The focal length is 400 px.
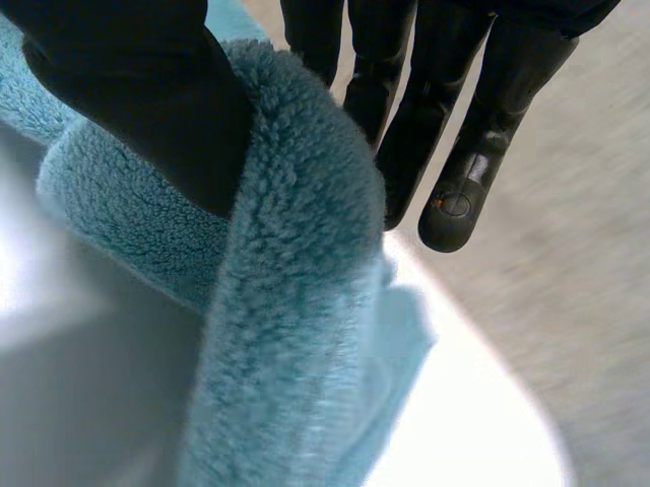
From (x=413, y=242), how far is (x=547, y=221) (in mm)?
197

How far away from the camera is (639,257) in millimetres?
539

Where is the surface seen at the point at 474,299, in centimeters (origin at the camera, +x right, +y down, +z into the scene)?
(24.3, 9.5, 63.3)

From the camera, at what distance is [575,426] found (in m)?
0.604

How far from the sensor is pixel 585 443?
0.602 meters

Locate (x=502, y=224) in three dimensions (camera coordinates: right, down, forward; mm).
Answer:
(272, -23, 599)

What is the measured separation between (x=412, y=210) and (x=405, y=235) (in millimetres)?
44

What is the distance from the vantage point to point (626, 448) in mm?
582

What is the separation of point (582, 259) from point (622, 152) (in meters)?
0.152

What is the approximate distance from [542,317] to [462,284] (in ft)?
0.405

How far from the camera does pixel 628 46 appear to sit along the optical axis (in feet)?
1.671

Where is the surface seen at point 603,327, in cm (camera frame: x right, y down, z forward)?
(40.5, 12.5, 56.8)

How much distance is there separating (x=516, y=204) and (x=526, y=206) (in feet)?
0.046

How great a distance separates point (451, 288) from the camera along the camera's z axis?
2.114 feet

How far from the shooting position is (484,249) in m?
0.614

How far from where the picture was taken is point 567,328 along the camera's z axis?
58.7 cm

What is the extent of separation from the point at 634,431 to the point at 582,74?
1.682 feet

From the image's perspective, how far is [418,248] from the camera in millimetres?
653
